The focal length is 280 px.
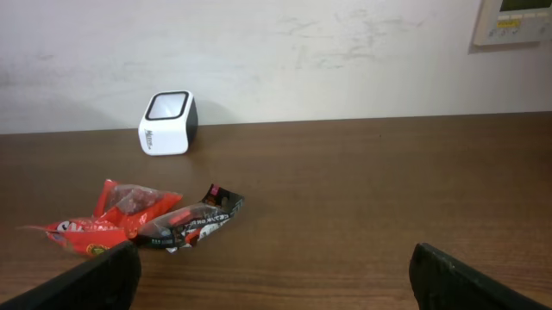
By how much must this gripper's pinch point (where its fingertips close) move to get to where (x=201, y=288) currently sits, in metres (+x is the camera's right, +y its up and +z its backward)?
(-0.071, -0.099, -0.182)

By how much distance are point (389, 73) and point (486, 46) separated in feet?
0.574

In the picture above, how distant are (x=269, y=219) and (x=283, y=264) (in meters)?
0.073

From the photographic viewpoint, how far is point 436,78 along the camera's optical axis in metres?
0.558

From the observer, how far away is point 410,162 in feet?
1.459

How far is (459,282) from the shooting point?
7.0 cm

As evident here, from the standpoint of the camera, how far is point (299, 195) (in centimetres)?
39.4

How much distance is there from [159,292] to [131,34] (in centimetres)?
50.4

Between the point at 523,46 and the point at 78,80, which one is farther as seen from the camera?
the point at 78,80

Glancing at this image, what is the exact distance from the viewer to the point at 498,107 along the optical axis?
0.577 metres

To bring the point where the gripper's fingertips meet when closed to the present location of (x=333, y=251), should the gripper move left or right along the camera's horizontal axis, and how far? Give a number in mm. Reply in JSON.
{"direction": "right", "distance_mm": 65}

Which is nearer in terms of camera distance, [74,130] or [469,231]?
[469,231]

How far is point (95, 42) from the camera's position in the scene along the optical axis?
0.574 meters

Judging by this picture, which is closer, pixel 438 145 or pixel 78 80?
pixel 438 145

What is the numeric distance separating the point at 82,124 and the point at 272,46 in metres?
0.500

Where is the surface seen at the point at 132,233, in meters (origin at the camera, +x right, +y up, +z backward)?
(-0.154, -0.087, -0.304)

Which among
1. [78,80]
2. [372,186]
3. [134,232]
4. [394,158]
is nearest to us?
[134,232]

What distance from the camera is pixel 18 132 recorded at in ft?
2.305

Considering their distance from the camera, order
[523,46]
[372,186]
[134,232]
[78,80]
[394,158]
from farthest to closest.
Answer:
[78,80], [523,46], [394,158], [372,186], [134,232]

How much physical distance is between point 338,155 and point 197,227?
269 mm

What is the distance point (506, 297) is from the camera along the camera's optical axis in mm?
60

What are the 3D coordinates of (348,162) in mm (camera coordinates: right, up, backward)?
(123, -14, -459)

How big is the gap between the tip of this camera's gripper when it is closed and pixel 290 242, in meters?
0.236

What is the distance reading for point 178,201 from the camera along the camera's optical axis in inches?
15.47

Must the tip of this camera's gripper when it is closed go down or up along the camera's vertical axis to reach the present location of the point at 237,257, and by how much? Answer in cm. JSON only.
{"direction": "down", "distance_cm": 7.9}

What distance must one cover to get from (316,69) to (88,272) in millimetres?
553

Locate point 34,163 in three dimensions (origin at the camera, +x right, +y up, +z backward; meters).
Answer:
(-0.473, -0.018, -0.548)
